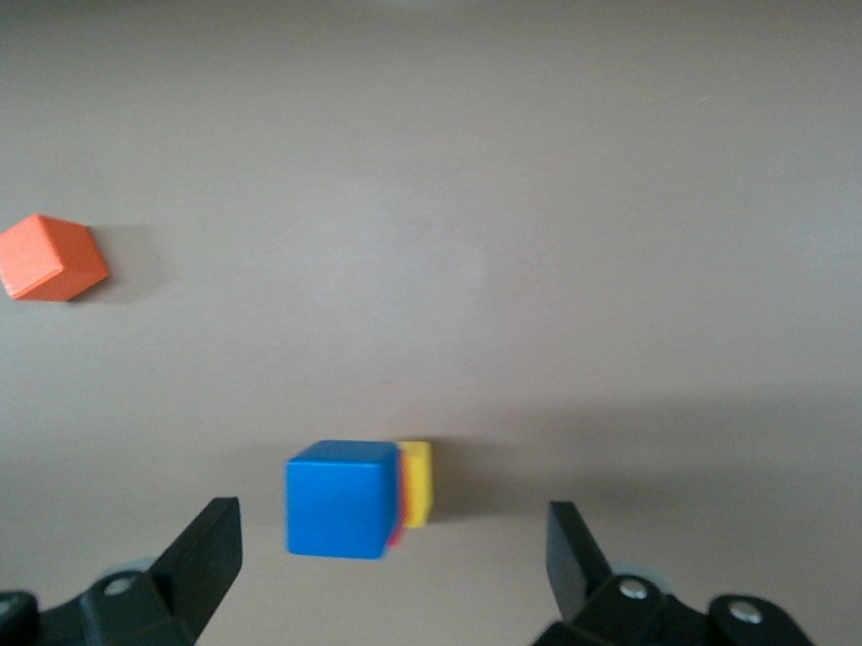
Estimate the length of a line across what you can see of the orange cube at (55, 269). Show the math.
Real span ≈ 6.5 cm
Edges: (55, 218), (55, 300)
Span in the image = 300 − 218 = 82 px
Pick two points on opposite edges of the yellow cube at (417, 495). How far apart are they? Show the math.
Real span ≈ 5.9 cm
Edges: (414, 441), (419, 526)
Span in the image = √((419 − 414)² + (526 − 441)²) = 85 px
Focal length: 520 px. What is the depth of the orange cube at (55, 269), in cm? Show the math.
Depth = focal length × real span ÷ span in the image = 520 × 6.5 ÷ 82 = 41.2 cm
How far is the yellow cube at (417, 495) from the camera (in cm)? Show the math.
Depth = focal length × real span ÷ span in the image = 520 × 5.9 ÷ 85 = 36.1 cm
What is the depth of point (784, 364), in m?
0.37
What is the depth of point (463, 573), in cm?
39.4
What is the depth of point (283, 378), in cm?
41.2
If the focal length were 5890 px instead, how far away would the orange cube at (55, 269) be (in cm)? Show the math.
Depth = focal length × real span ÷ span in the image = 5890 × 6.5 ÷ 82 = 466.9 cm
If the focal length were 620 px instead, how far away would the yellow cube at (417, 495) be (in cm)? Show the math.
Depth = focal length × real span ÷ span in the image = 620 × 5.9 ÷ 85 = 43.0 cm
